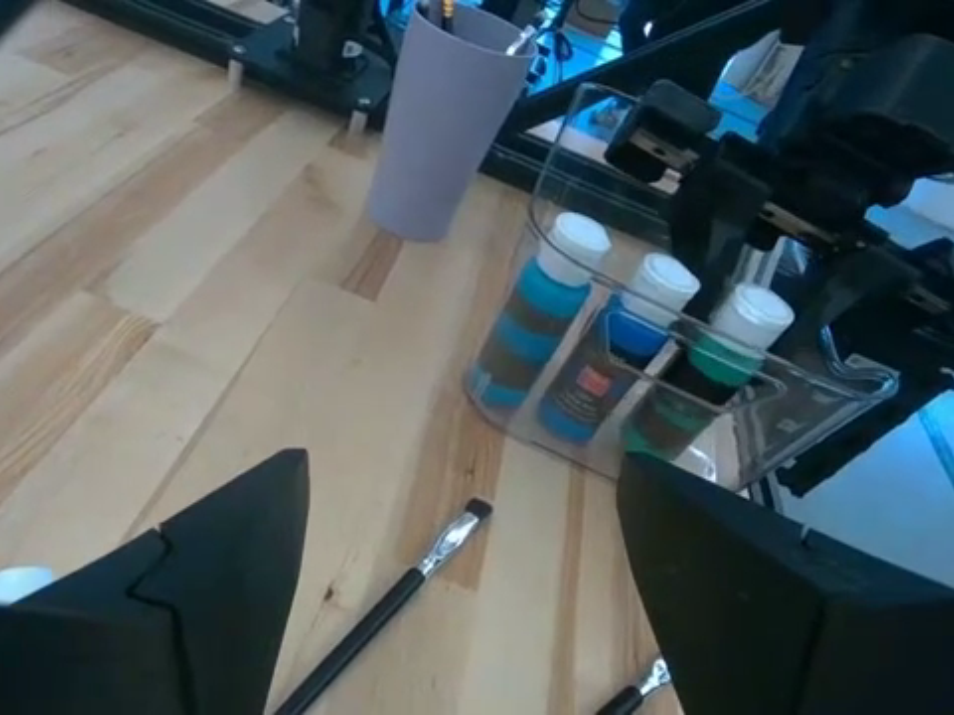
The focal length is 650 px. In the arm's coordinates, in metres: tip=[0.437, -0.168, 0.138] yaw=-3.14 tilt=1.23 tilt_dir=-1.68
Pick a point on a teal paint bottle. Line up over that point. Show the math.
Teal paint bottle: pixel (716, 366)
Where the gripper would land: below the picture
Error right in the picture ≈ 0.146 m
Error up in the picture ≈ 0.139 m
Picture right, in the arm's axes = (cos(yaw), sin(yaw)) = (cos(-3.14), sin(-3.14)) = (-1.000, -0.002)
Picture up, in the arm's axes = (-sin(yaw), cos(yaw)) = (0.002, -1.000)
Move = error right × picture right + error up × picture up = 0.146 × (-1.000, -0.002) + 0.139 × (0.002, -1.000) = (-0.146, -0.139) m
Target = tip + move = (0.437, -0.168) + (-0.146, -0.139) = (0.291, -0.307) m
Length of the move = √((-0.146)² + (-0.139)²) = 0.202 m
Lined up before the move (within 0.02 m)? 0.202 ≥ 0.02, so no
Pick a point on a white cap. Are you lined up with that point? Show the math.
White cap: pixel (575, 247)
Where the gripper would land: below the picture
Error right in the picture ≈ 0.076 m
Error up in the picture ≈ 0.171 m
Picture right, in the arm's axes = (cos(yaw), sin(yaw)) = (cos(-3.14), sin(-3.14)) = (-1.000, -0.002)
Picture up, in the arm's axes = (-sin(yaw), cos(yaw)) = (0.002, -1.000)
Move = error right × picture right + error up × picture up = 0.076 × (-1.000, -0.002) + 0.171 × (0.002, -1.000) = (-0.076, -0.171) m
Target = tip + move = (0.437, -0.168) + (-0.076, -0.171) = (0.361, -0.339) m
Length of the move = √((-0.076)² + (-0.171)²) = 0.187 m
Lined up (within 0.02 m)? 0.187 ≥ 0.02, so no
